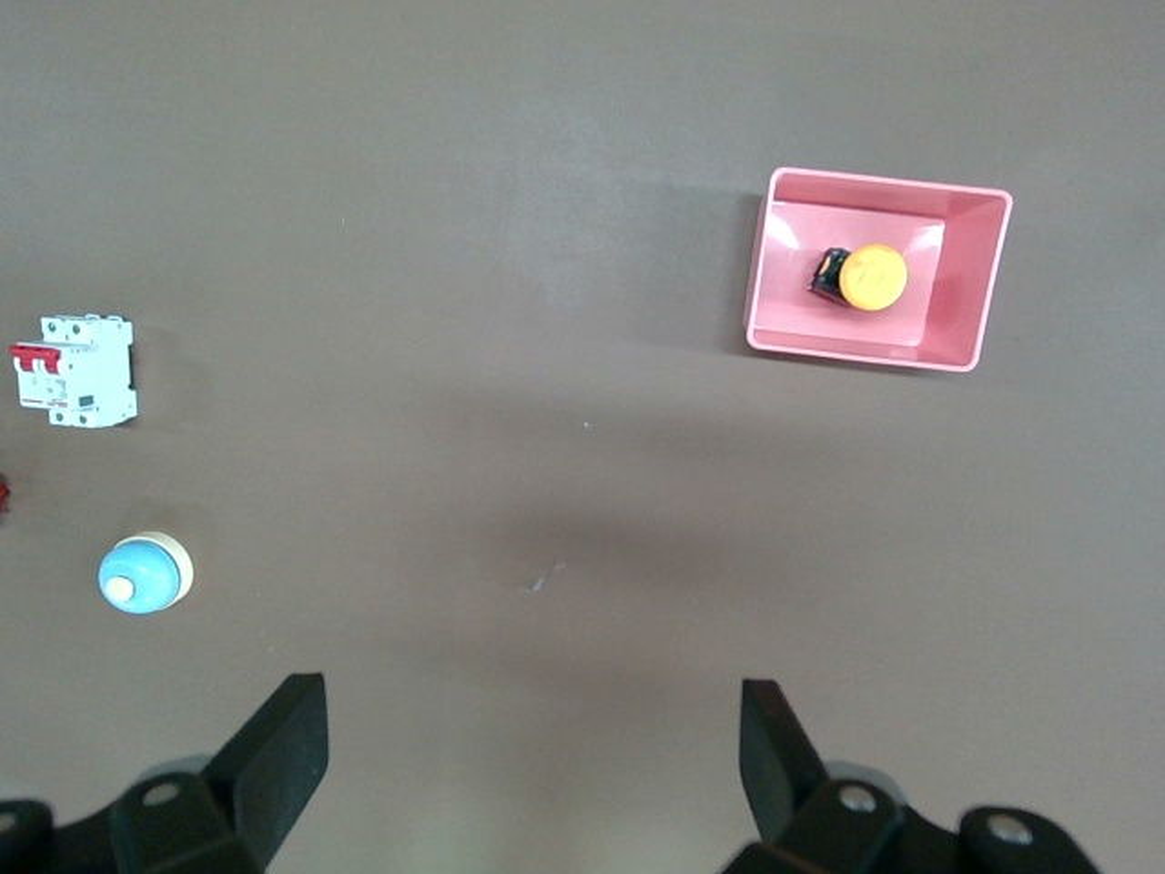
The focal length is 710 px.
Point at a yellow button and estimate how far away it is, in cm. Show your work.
Location: (871, 281)
Edges: (872, 244), (872, 310)
Size in pixels = 310 - 244 = 66 px
Real size ≈ 3.8 cm
Distance from the camera = focal length · real size / size in pixels = 710 · 3.8 / 66 = 40.9 cm
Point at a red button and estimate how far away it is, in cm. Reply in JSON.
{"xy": [26, 354], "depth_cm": 47.1}
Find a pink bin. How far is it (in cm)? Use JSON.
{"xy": [949, 228], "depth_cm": 47.7}
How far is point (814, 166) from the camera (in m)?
0.481
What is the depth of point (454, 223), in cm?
50.2
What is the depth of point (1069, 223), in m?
0.479
